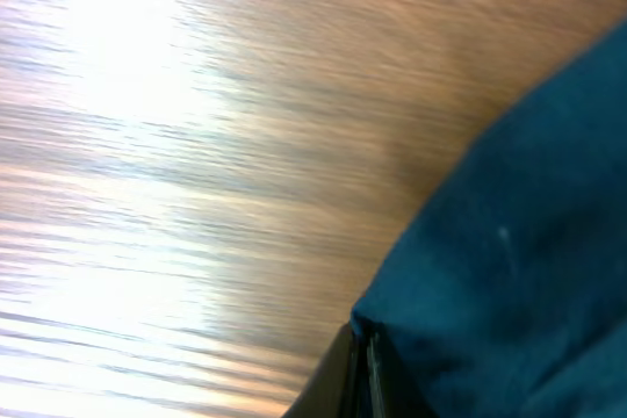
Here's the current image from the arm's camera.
Prompt: Are my finger tips less than 3cm off from the dark garment at column 549, row 297?
Response: No.

